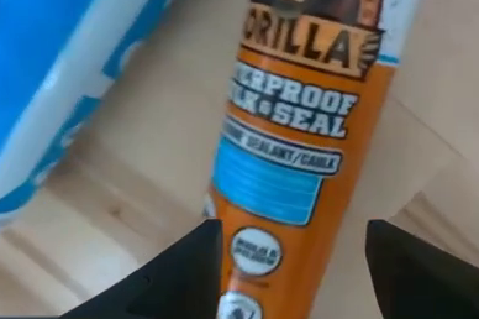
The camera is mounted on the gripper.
**Question:** gripper axis vs the orange Gorilla sealant tube at (285,151): inside 0.04 metres?
[A] Yes
[B] No
**Answer:** A

**Question:** How far should the end effector advance along its axis to be level with the orange Gorilla sealant tube at (285,151)?
**Answer:** 0.013 metres

